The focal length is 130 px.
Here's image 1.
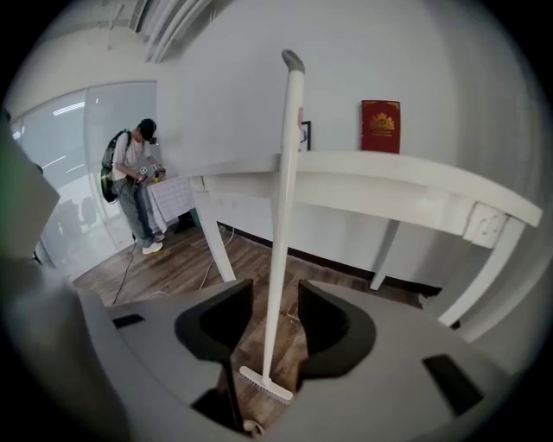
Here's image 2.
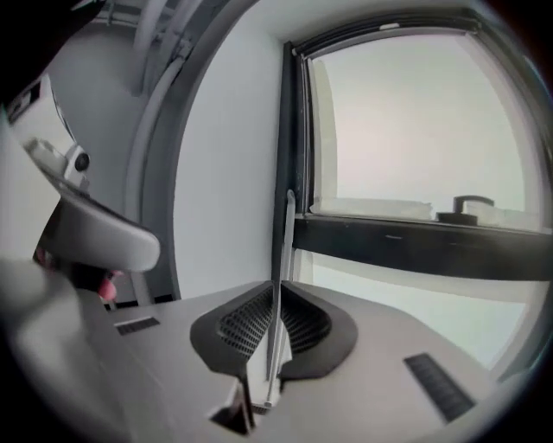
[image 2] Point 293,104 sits 13.3 in from the camera.
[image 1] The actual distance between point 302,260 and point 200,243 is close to 41.2 in.
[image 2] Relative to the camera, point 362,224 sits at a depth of 10.3 in.
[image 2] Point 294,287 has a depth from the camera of 3.6 in.
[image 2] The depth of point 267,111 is 12.5 in.
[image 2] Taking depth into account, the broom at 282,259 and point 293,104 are 19.0 in apart.
